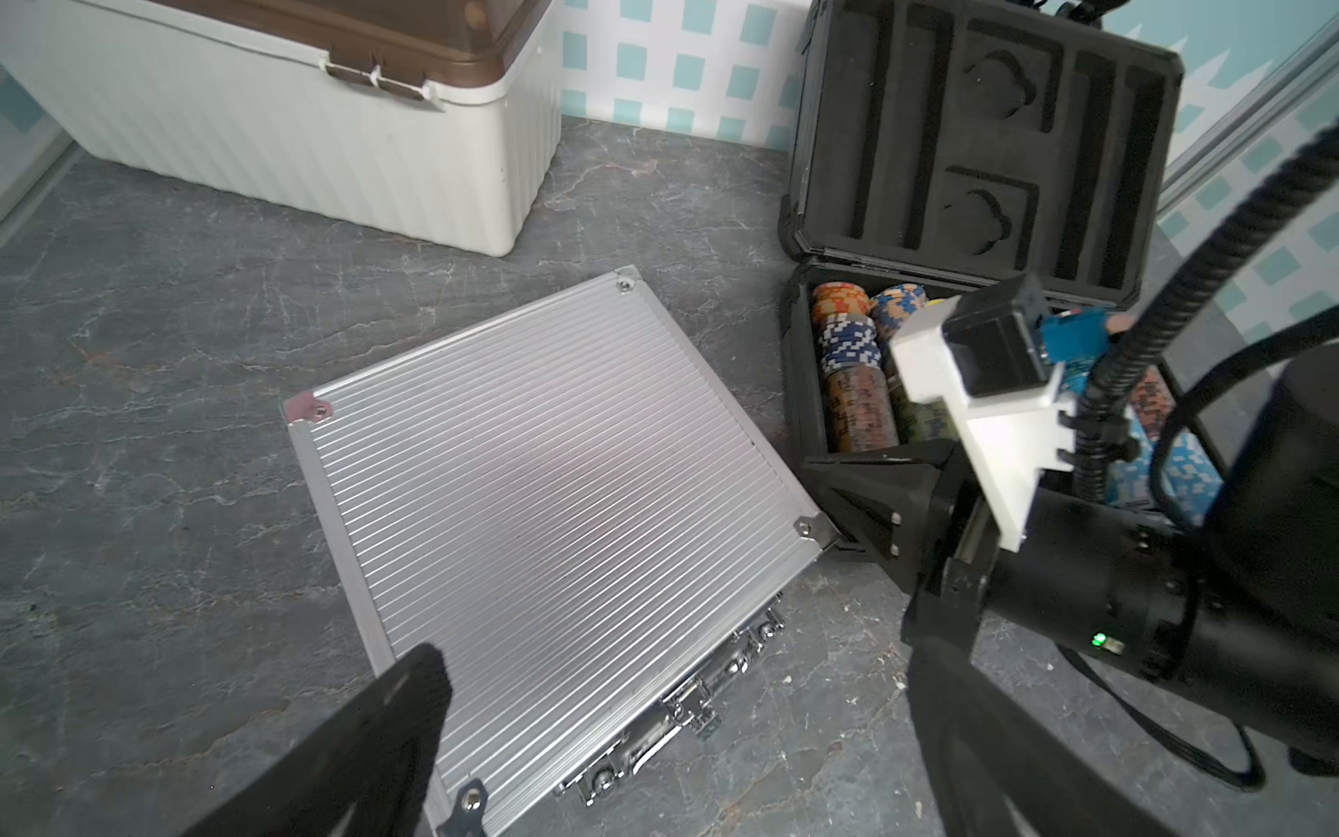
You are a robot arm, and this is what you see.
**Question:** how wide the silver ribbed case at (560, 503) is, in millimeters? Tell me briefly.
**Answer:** The span of the silver ribbed case at (560, 503) from edge to edge is 209mm.

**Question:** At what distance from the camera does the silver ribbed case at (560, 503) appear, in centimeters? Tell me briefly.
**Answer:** The silver ribbed case at (560, 503) lies at roughly 23.0cm from the camera.

